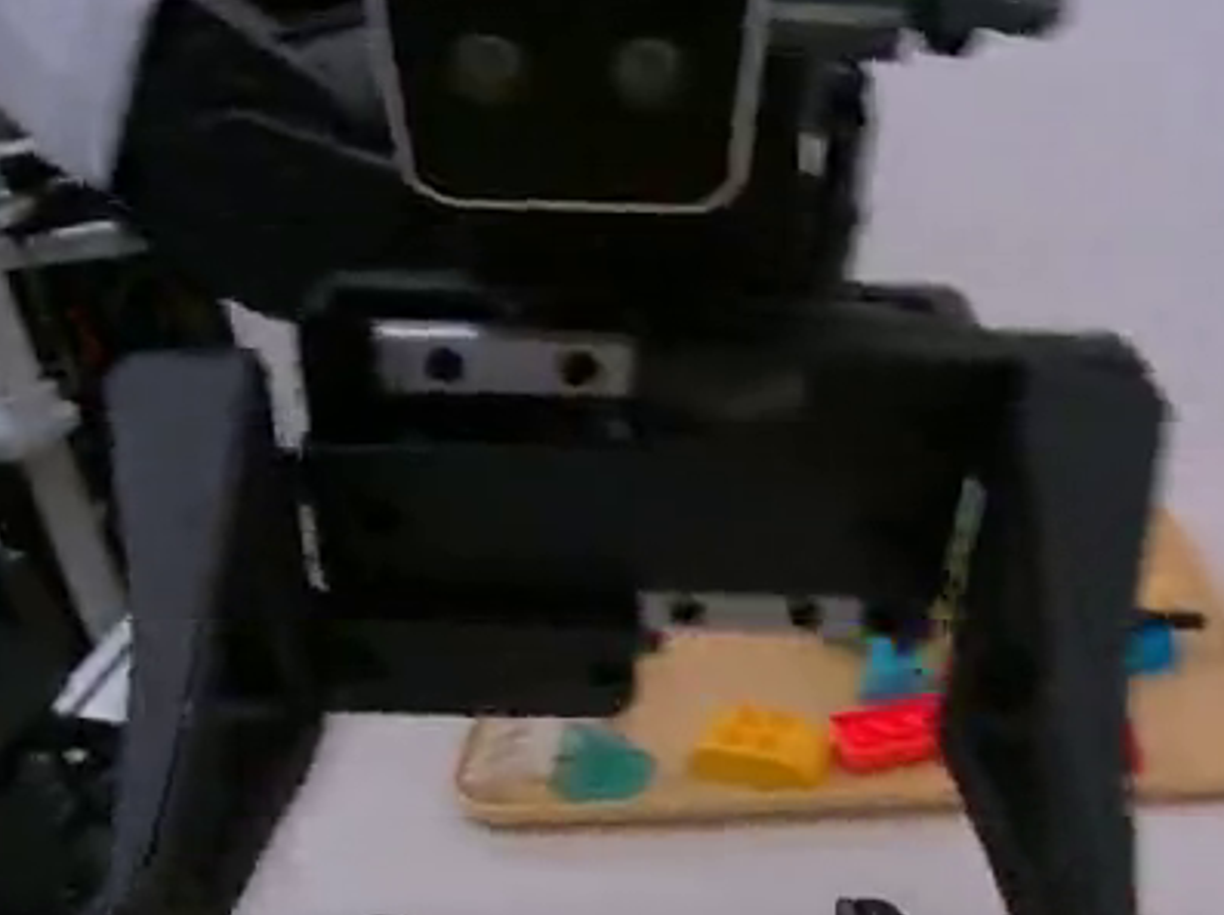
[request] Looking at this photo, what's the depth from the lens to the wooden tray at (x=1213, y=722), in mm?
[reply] ~544 millimetres
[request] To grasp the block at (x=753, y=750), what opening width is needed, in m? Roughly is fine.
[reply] ~0.04 metres
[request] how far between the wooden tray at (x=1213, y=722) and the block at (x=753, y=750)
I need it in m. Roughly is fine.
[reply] ~0.21 metres
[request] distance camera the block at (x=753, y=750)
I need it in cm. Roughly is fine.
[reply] ~54 centimetres
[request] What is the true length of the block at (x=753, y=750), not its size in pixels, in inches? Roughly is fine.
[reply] ~2 inches
